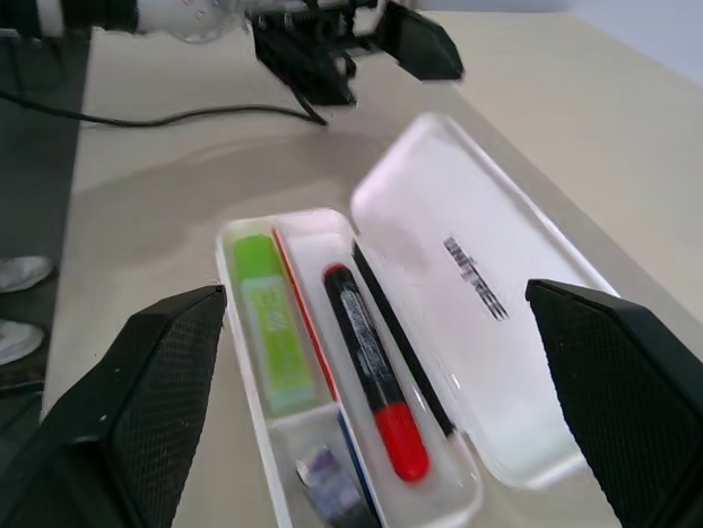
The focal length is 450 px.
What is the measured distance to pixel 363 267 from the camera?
0.276 m

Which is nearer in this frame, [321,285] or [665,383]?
[665,383]

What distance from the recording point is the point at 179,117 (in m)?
0.383

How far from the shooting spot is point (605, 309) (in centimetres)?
7.6

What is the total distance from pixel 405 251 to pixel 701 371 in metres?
0.214

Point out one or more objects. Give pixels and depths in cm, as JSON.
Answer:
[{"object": "highlighter", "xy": [265, 334], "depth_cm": 23.4}, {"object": "marker", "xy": [372, 357], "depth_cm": 22.4}]

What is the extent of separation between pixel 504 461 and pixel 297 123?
0.317 meters

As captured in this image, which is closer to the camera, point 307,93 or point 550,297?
point 550,297

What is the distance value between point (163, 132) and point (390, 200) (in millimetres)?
213

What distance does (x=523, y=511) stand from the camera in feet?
0.654

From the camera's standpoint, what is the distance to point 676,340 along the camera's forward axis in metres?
0.068

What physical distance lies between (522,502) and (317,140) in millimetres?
304

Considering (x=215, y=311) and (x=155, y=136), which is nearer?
(x=215, y=311)

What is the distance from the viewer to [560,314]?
90 mm

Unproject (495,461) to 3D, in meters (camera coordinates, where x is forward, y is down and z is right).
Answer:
(0.207, 0.092, 0.067)

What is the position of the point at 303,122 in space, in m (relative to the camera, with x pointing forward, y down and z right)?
(0.404, -0.128, -0.044)

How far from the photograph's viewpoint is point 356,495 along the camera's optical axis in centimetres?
18.2

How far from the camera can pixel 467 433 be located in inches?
8.62
